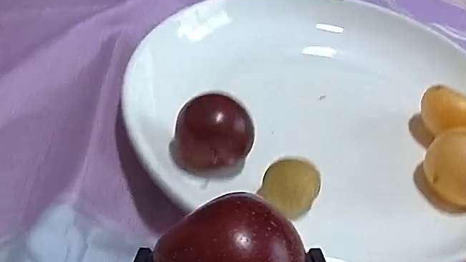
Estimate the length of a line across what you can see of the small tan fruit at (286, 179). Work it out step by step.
True span ≈ 2.7 cm
Edge pixels: (270, 165), (313, 203)
Span in pixels = √((313 − 270)² + (203 − 165)²) = 57 px
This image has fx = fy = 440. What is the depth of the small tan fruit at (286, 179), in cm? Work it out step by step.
Distance = focal length × true span ÷ span in pixels = 440 × 2.7 ÷ 57 = 20.8 cm
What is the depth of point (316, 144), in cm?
25.8
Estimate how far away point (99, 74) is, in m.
0.291
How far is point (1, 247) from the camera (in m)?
0.197
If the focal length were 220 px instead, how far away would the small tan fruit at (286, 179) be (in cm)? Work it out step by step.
Distance = focal length × true span ÷ span in pixels = 220 × 2.7 ÷ 57 = 10.4 cm
